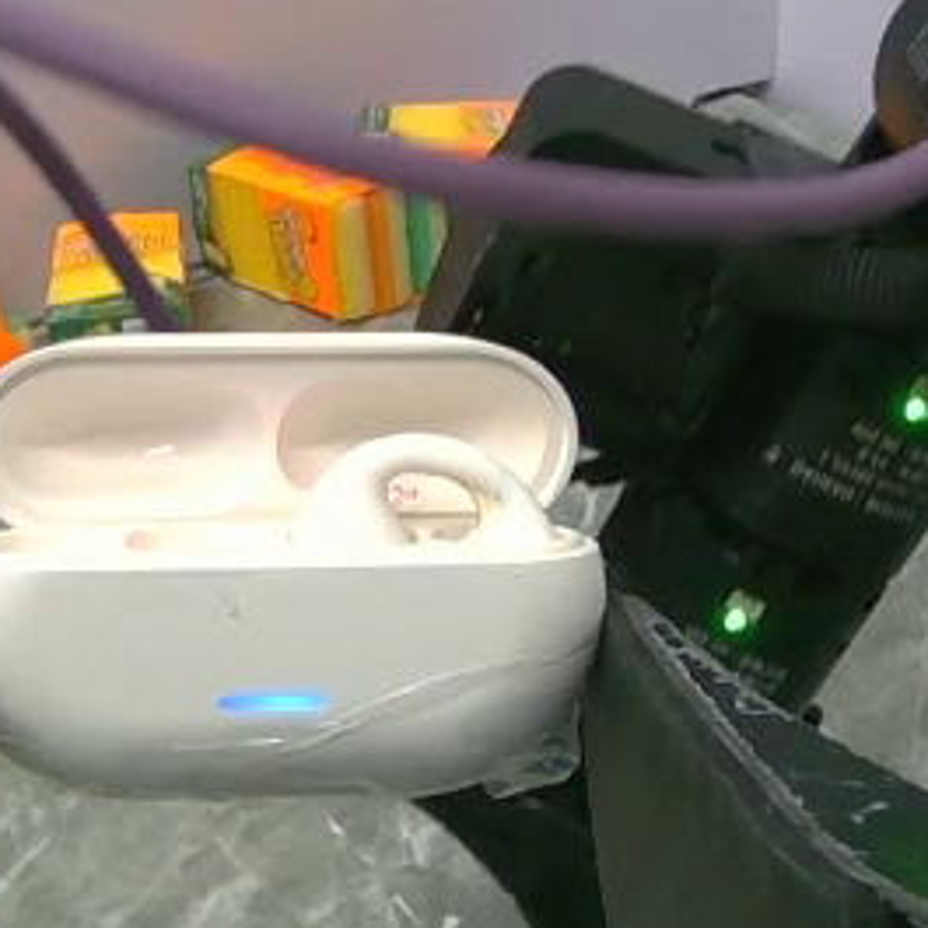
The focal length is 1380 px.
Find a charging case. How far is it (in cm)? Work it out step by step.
Position in the image: (148, 639)
Opposite edges: (269, 334), (269, 793)
Apparent span = 793 - 334 = 459 px
True span ≈ 4.6 cm
Distance from the camera = focal length · true span / apparent span = 1380 · 4.6 / 459 = 13.8 cm
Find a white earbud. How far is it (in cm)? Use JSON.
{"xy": [351, 513], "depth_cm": 13.3}
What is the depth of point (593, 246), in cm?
25.9
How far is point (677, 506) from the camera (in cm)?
29.4
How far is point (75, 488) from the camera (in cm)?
14.0
